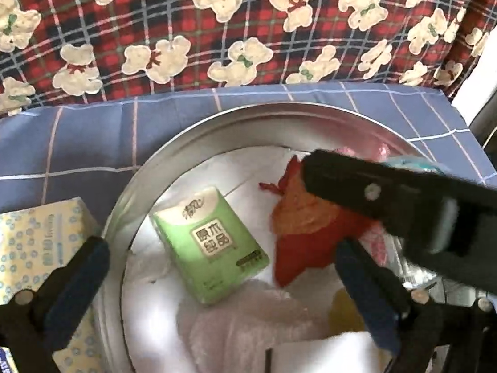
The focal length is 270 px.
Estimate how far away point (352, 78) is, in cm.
35.5
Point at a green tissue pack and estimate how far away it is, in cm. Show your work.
Position in the image: (215, 251)
Endpoints: (176, 264), (239, 218)
Size in the image = √((239 − 176)² + (264 − 218)²) = 78 px
Physical size ≈ 5.1 cm
Depth = focal length × physical size / size in the image = 270 × 5.1 / 78 = 17.7 cm
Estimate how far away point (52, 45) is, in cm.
21.1
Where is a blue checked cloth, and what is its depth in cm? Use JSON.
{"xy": [37, 157], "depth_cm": 22.8}
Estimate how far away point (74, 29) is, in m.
0.208
